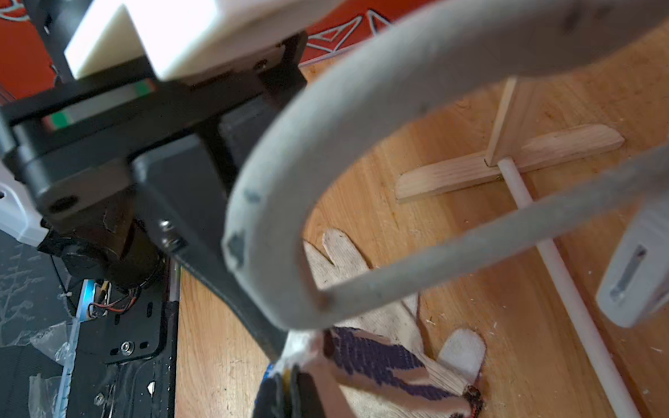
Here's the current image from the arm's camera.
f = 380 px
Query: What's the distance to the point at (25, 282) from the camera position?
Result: roughly 46.5 cm
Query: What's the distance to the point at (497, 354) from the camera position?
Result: roughly 35.1 cm
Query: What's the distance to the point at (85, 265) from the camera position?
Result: roughly 36.2 cm
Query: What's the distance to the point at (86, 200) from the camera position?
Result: roughly 10.3 cm
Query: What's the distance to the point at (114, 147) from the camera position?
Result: roughly 9.7 cm
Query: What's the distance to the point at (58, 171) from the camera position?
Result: roughly 9.0 cm
